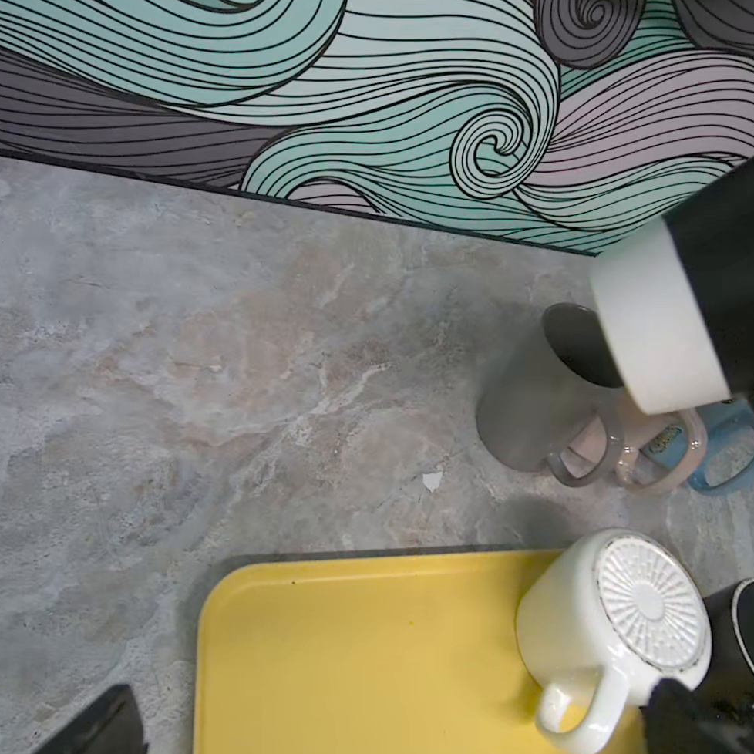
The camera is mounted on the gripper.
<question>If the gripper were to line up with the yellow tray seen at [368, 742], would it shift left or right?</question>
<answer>left</answer>
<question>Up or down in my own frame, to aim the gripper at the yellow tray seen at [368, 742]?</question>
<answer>down</answer>
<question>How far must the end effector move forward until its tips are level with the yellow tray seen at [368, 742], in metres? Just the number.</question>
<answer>0.124</answer>
